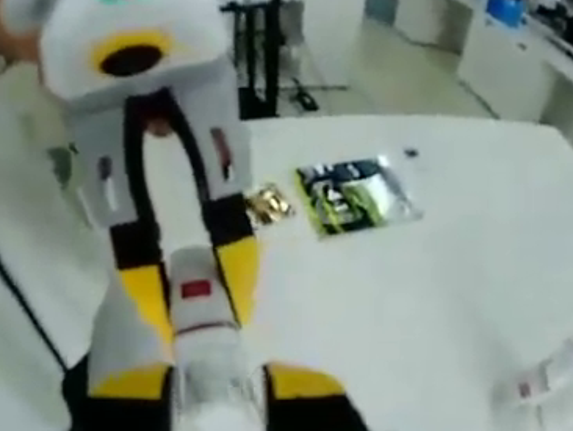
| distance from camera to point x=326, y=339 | 303 mm |
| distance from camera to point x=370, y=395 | 270 mm |
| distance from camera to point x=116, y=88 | 120 mm |
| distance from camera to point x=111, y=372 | 250 mm |
